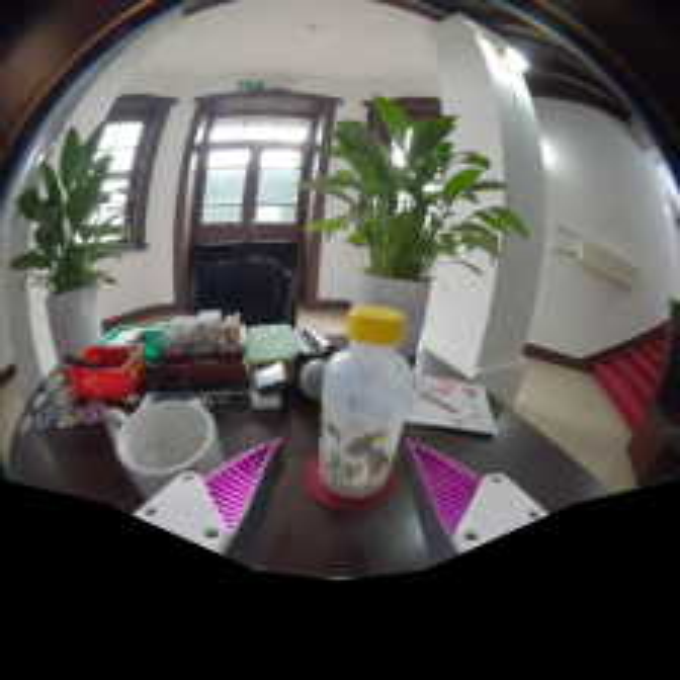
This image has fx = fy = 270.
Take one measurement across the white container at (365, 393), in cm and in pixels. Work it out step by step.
Actual span ≈ 6.2 cm
Edge pixels: (322, 399), (407, 404)
Apparent span = √((407 − 322)² + (404 − 399)²) = 85 px
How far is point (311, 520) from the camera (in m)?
0.188
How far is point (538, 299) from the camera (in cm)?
236.5
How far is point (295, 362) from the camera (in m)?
0.374
